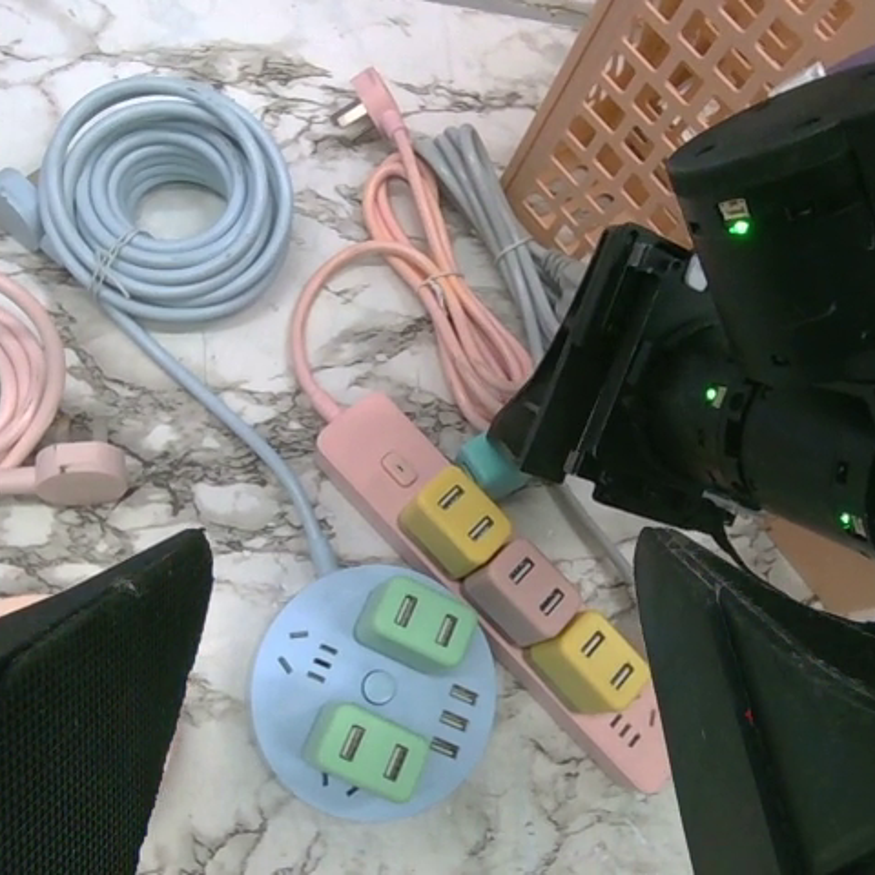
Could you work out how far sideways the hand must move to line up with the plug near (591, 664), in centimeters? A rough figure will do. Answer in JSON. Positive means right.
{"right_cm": 6}
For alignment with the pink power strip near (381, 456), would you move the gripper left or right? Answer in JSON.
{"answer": "left"}
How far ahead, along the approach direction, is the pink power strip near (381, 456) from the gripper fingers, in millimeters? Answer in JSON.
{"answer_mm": 156}
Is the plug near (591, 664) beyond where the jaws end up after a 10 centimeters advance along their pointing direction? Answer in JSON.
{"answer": false}
